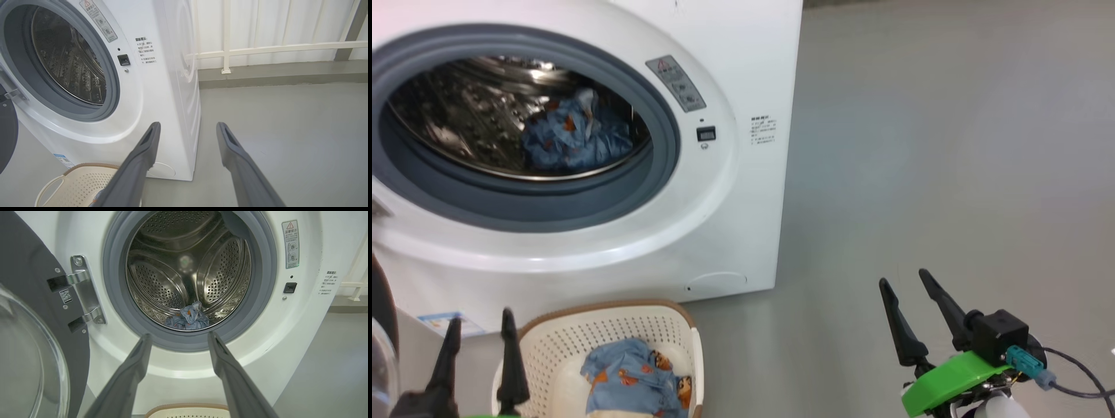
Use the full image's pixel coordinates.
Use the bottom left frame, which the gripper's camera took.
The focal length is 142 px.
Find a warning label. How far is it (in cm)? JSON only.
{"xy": [291, 244], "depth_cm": 24.2}
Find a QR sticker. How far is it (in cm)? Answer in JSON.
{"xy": [65, 296], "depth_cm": 21.6}
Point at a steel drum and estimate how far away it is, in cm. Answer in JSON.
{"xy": [186, 268], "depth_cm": 60.0}
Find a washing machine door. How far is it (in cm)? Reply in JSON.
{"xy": [25, 268], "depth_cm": 15.8}
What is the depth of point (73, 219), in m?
0.211
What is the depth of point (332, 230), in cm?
21.4
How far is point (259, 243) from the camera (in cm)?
23.9
